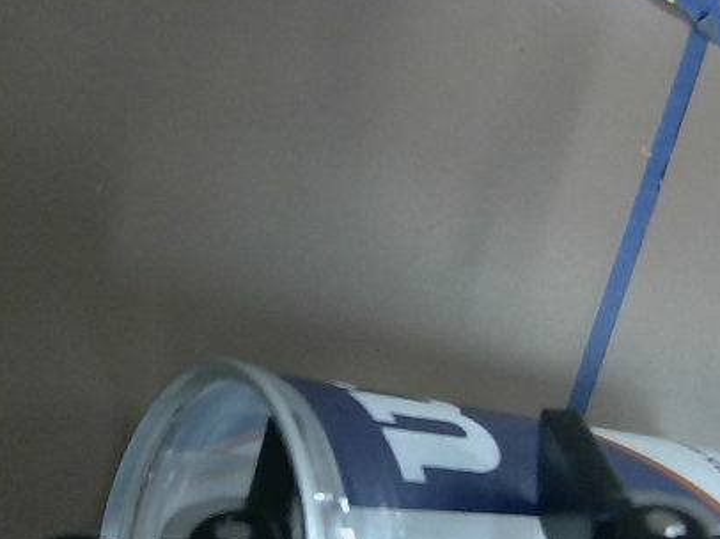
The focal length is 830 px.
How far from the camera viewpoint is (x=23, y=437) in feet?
0.53

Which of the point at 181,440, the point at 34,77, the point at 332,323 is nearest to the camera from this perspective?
the point at 34,77

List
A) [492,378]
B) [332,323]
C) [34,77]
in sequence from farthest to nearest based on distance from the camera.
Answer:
[492,378] → [332,323] → [34,77]

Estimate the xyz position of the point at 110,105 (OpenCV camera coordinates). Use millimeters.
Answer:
(-47, -31, 157)

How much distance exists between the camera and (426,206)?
0.20 m

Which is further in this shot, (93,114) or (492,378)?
(492,378)

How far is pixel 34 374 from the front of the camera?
6.35 inches

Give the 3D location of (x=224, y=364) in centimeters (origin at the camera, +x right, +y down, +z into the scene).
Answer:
(-2.8, 1.9, 17.1)

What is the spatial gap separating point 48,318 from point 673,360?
20.5cm

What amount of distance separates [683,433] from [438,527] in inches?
6.99

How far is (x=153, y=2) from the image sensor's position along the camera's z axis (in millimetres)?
157

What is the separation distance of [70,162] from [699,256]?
205 mm

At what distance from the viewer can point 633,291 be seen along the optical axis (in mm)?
259

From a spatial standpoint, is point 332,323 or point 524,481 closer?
point 524,481

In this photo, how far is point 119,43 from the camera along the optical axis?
0.509 ft

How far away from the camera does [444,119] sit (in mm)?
202

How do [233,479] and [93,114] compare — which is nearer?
[93,114]

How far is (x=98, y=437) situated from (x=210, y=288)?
0.04 m

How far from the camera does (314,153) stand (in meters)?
0.18

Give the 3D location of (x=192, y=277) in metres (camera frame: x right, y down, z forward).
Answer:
(-0.035, 0.002, 0.175)

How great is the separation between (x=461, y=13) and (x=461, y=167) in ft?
0.12

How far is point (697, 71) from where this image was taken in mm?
251

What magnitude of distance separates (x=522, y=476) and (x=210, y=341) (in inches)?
2.82
